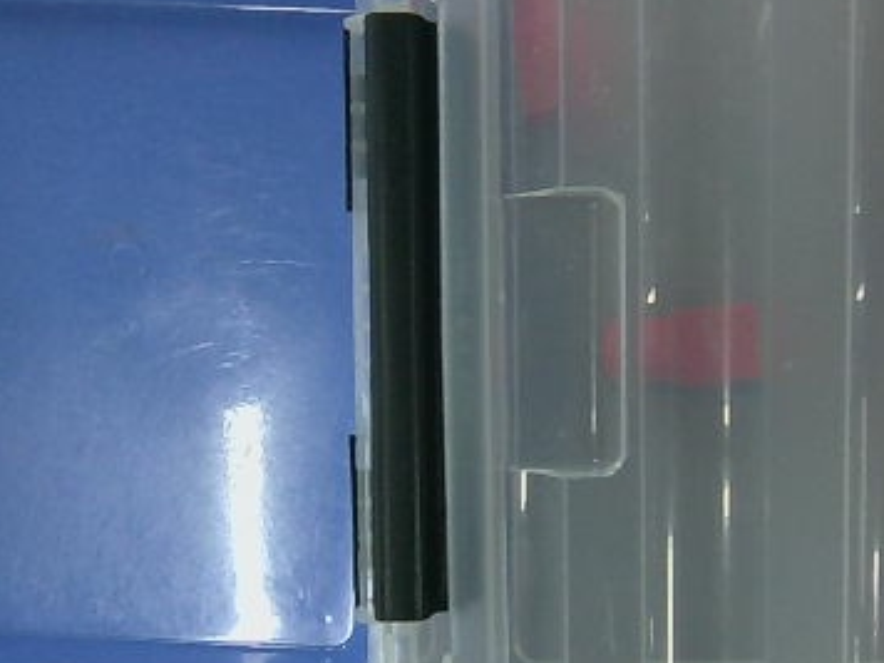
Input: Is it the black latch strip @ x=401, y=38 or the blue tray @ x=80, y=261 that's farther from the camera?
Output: The blue tray
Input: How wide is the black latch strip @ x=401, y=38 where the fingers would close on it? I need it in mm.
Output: 20 millimeters
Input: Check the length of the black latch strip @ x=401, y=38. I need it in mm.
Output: 175 millimeters
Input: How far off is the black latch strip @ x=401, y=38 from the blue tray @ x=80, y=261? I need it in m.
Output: 0.241 meters
